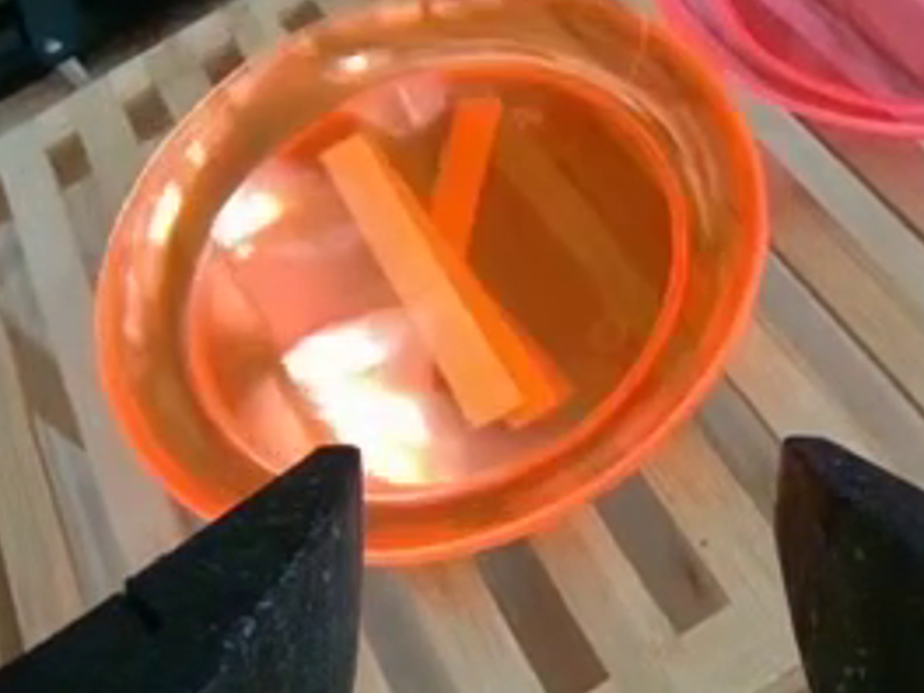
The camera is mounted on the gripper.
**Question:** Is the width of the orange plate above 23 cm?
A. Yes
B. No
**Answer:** B.

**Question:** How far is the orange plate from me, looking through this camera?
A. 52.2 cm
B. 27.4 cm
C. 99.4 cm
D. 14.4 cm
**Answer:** B.

